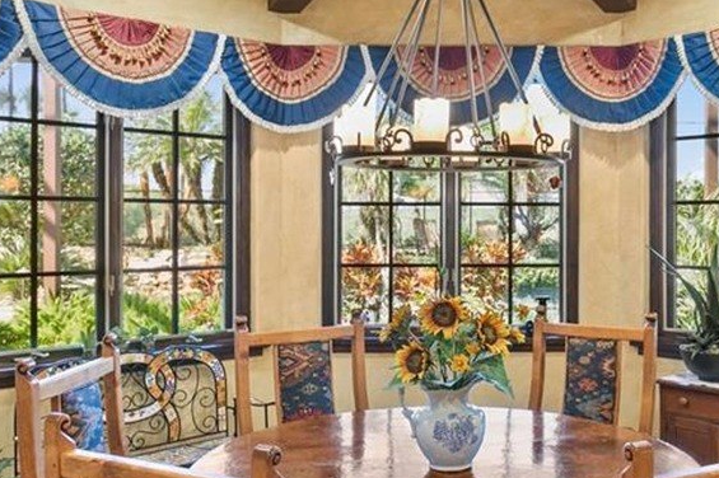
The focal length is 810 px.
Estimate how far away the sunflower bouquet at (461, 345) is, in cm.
217.8
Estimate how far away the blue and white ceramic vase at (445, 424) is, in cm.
221.1
